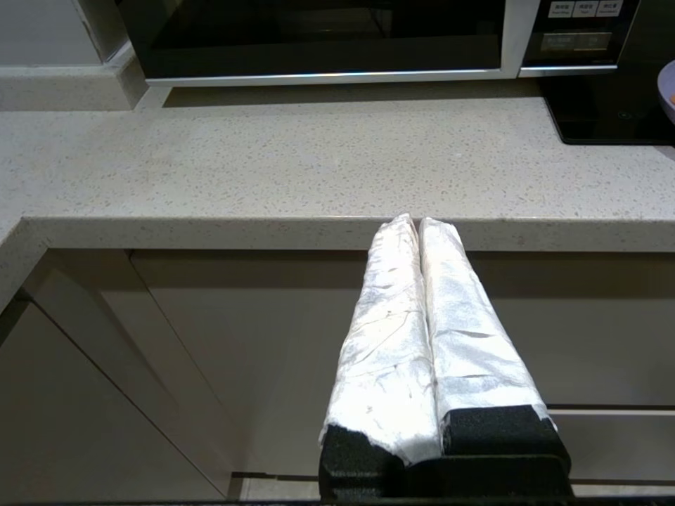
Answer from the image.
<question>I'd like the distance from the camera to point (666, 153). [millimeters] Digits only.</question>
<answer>384</answer>
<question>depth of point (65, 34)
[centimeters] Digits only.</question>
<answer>47.1</answer>
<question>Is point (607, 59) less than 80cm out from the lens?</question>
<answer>Yes.</answer>
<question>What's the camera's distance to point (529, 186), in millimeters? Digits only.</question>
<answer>370</answer>
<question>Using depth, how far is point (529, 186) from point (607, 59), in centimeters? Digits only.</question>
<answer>17.5</answer>
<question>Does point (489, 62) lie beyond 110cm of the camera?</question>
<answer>No.</answer>
